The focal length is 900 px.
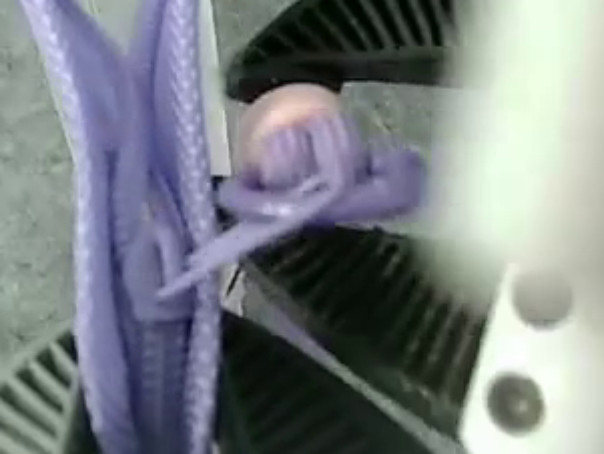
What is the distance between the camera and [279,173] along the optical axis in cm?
13.1

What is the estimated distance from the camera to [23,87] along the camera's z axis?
0.336m

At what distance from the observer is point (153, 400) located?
0.113 m

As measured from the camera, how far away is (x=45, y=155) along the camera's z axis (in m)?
0.328

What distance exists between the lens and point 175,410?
0.374 ft

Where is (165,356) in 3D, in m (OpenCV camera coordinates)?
(-0.017, 0.016, 0.113)

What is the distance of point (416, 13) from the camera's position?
0.402ft

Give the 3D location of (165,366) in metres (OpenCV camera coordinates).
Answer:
(-0.017, 0.017, 0.113)

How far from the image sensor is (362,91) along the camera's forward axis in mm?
369

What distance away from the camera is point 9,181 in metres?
0.321

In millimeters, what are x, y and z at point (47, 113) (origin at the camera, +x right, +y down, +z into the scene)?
(-97, -43, 334)

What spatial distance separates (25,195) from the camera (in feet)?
1.051
